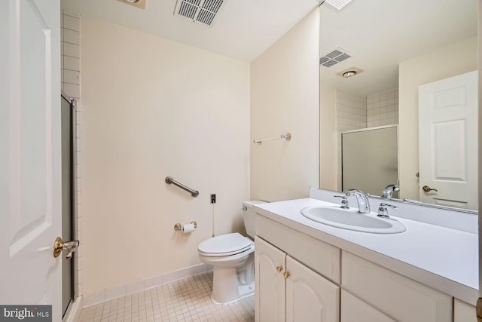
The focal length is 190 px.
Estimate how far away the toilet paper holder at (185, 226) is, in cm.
186.6
